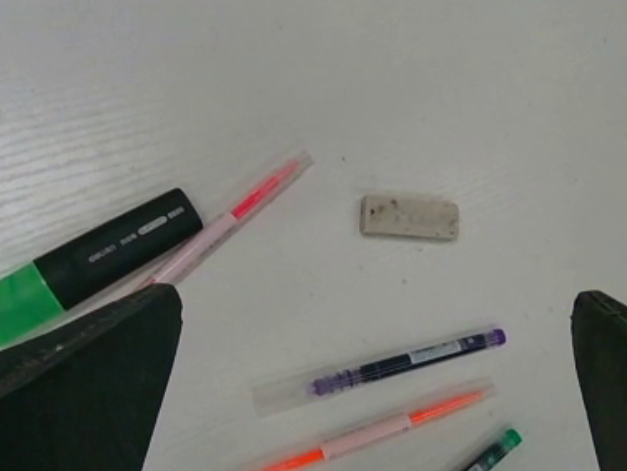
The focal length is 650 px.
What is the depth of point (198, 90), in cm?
33.5
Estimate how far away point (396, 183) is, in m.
0.36
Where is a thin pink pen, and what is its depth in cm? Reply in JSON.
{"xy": [240, 207], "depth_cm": 32.6}
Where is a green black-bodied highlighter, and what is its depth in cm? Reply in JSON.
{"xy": [70, 273], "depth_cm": 28.9}
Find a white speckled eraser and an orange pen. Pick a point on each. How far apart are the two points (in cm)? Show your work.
White speckled eraser: at (408, 217), depth ≈ 35.1 cm
Orange pen: at (361, 436), depth ≈ 33.0 cm
Difference in the image plane ≈ 11.4 cm
Depth difference = 35.1 - 33.0 = 2.1 cm
Distance = √(difference in the image plane² + depth difference²) = √(11.4² + 2.1²) = 11.6 cm
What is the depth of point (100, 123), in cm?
31.7
